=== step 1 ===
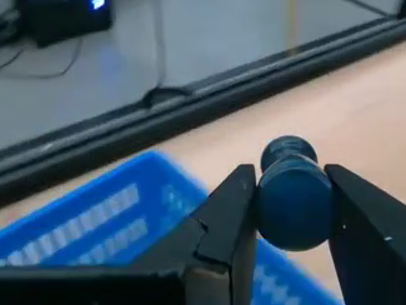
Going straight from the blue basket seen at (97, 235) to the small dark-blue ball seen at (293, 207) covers 16.9 cm.
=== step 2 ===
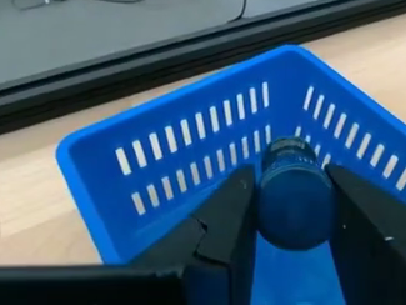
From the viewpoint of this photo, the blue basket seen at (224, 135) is 18.7 cm away.
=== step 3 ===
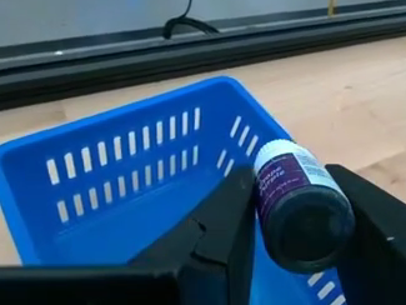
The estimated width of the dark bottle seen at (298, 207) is 1.8 cm.
